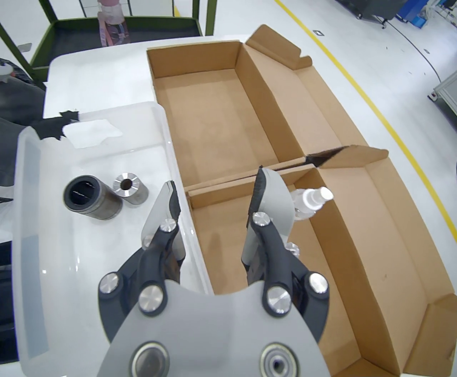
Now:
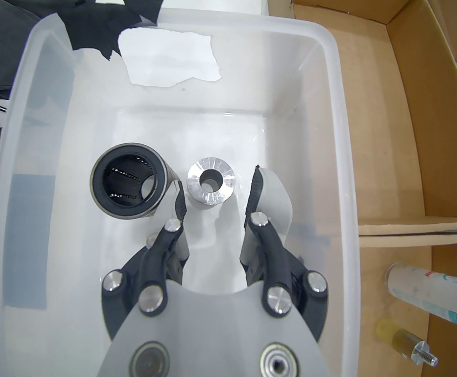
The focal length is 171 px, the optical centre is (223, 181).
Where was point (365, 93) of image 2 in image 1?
[224, 114]
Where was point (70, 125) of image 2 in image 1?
[42, 182]
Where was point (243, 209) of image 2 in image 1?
[160, 201]
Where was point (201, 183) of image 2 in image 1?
[121, 187]
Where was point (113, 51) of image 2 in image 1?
[61, 136]
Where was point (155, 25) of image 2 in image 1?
[78, 121]
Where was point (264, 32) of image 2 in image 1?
[129, 111]
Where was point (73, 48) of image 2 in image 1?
[40, 139]
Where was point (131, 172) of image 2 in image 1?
[82, 192]
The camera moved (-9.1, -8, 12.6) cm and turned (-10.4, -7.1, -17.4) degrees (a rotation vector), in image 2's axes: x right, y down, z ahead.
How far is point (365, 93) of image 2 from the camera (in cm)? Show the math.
In image 1: (224, 114)
Lens distortion: too large to triangulate
Depth by eye ~ 21.4 cm
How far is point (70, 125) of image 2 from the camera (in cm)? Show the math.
In image 1: (42, 182)
Lens distortion: too large to triangulate
Depth by eye ~ 17.5 cm
